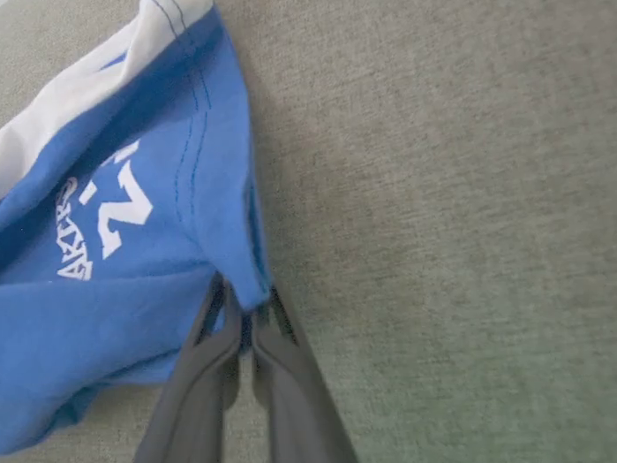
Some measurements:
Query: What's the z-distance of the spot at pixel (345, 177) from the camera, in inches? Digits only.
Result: 5.3
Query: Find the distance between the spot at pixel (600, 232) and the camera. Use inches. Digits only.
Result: 4.3
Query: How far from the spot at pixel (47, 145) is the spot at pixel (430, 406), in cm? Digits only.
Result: 14.4
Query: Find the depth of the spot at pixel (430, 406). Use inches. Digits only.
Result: 4.4
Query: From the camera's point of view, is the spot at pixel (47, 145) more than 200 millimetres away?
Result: no
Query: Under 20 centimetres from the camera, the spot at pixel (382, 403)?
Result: yes
